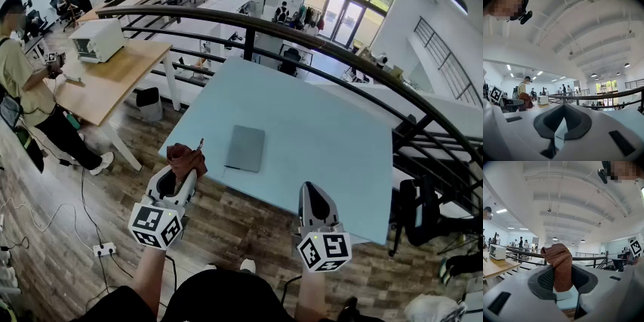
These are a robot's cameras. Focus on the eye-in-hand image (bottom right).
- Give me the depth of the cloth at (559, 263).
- 79 mm
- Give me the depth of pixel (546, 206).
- 2482 mm
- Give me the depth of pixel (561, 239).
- 6932 mm
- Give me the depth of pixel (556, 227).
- 4645 mm
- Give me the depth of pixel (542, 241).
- 6085 mm
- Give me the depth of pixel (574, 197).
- 1856 mm
